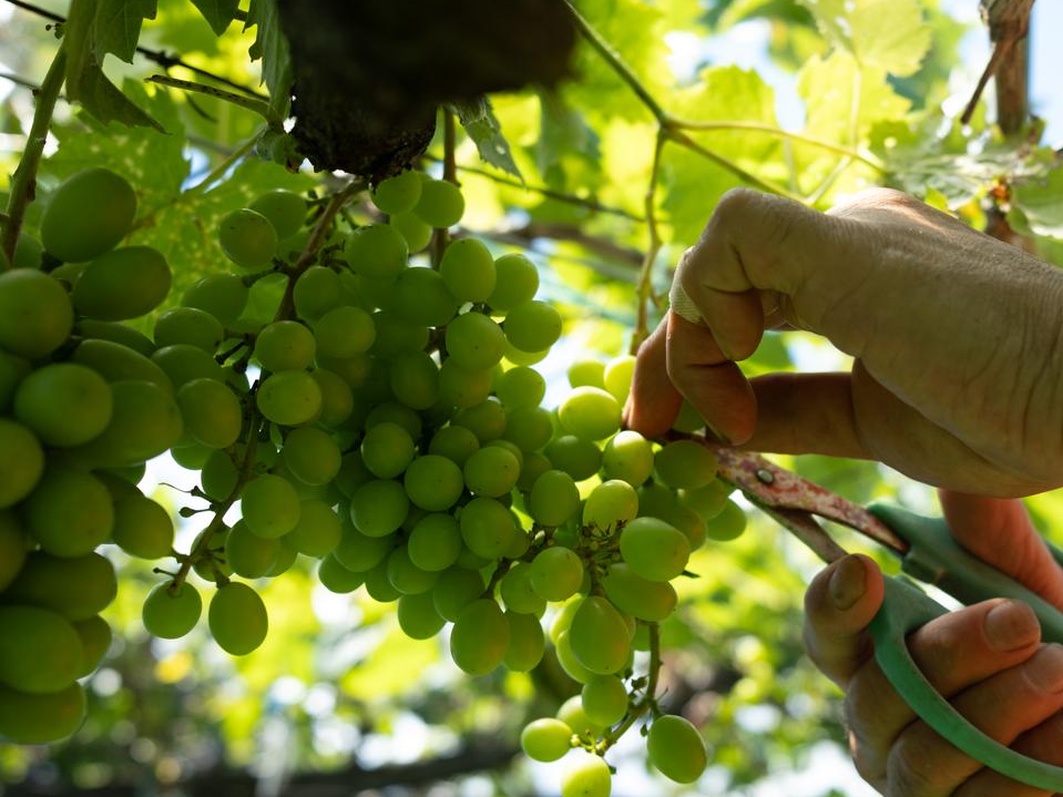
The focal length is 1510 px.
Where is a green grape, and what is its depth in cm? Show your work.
Position in the image: (88, 215)
Endpoints: (49, 253), (125, 181)
Size in pixels = √((125 − 49)² + (253 − 181)²) = 105 px
Actual size ≈ 2.6 cm
Distance = focal length × actual size / size in pixels = 1510 × 2.6 / 105 = 37.4 cm
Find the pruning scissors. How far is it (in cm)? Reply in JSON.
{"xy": [916, 606], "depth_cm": 48.9}
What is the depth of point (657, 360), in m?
0.47
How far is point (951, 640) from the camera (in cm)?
47.0
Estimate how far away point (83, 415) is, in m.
0.34
